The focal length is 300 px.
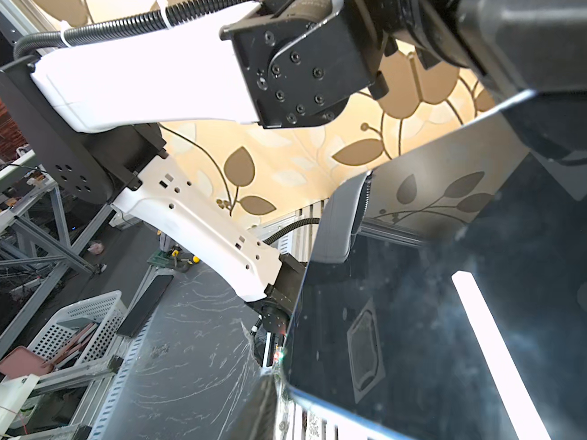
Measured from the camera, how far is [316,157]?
2.164 feet

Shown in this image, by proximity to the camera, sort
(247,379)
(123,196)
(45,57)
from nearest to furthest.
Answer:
(45,57)
(123,196)
(247,379)

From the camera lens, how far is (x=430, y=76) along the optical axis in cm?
53.3

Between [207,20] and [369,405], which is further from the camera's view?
[207,20]

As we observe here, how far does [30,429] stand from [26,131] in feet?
2.529

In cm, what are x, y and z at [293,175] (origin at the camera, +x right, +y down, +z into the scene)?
(0.3, -9.6, 69.4)

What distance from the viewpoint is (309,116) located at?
0.565 feet

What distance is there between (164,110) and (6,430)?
2.839 feet

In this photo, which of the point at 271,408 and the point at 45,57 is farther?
the point at 45,57

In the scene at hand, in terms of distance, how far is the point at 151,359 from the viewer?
662 mm

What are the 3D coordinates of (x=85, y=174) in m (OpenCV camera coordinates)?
(-0.184, -0.038, 0.287)

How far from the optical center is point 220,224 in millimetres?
358

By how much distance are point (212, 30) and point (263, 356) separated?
1.533 feet

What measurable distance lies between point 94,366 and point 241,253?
0.584 metres

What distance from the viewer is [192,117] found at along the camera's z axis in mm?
212

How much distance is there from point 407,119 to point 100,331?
3.143 feet

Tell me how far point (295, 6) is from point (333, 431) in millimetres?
432

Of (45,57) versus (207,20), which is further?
(45,57)

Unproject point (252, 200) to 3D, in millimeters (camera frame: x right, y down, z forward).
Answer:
(-96, -45, 748)

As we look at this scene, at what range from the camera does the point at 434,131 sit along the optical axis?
59.8 cm

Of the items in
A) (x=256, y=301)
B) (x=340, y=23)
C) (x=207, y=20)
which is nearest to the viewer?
(x=340, y=23)

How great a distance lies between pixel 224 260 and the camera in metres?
0.360

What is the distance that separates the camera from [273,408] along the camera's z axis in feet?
0.298
